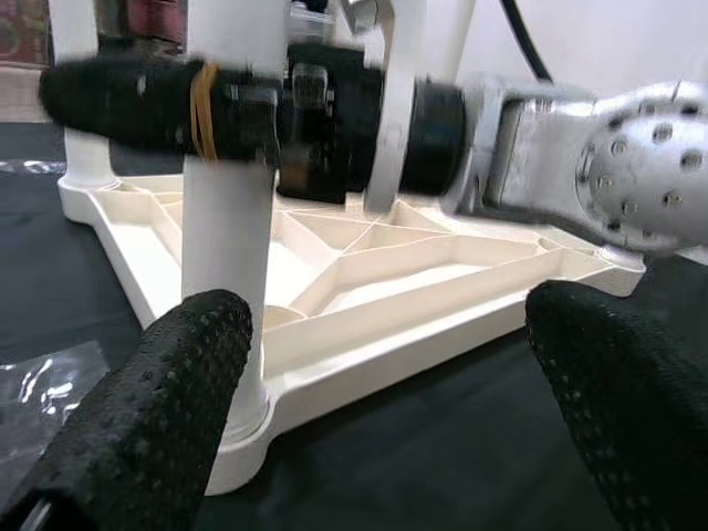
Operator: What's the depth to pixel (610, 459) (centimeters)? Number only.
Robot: 7.1
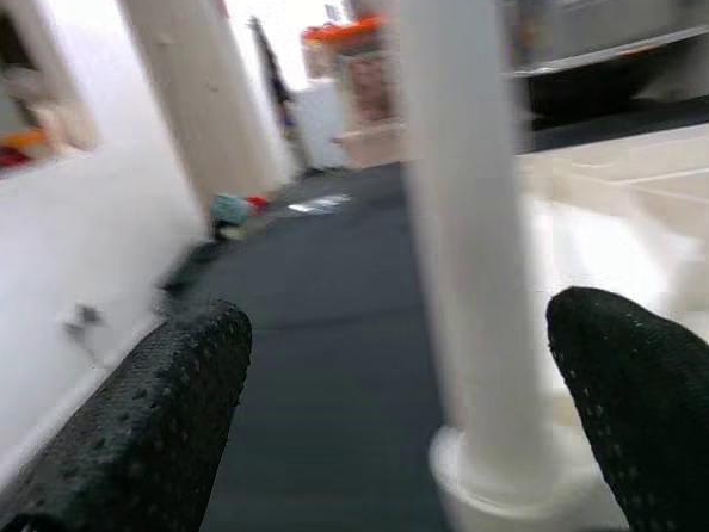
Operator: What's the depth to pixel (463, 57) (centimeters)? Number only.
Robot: 12.5
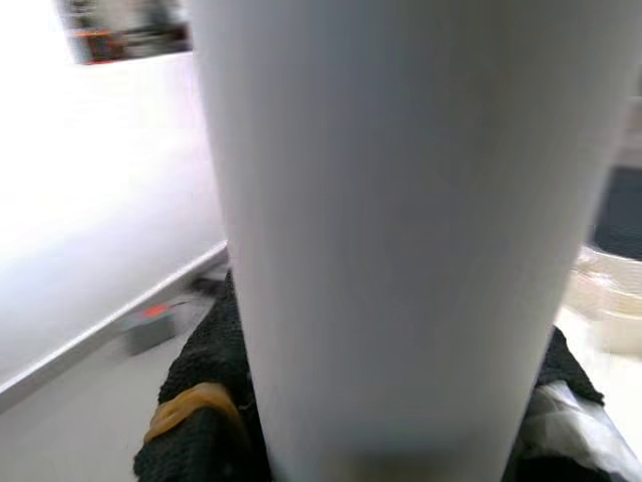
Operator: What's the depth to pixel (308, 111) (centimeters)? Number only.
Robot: 3.3
